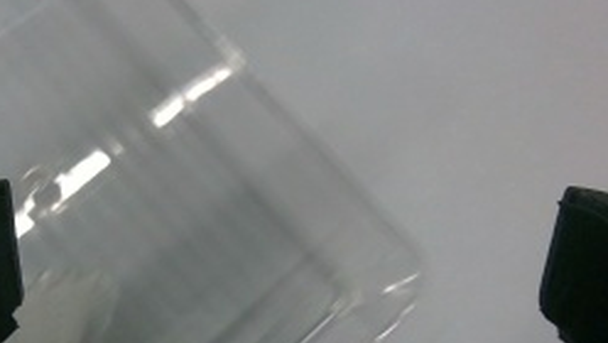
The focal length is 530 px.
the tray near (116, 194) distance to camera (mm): 228
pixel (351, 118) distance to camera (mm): 264
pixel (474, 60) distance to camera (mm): 288
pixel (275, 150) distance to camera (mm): 251
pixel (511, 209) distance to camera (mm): 267
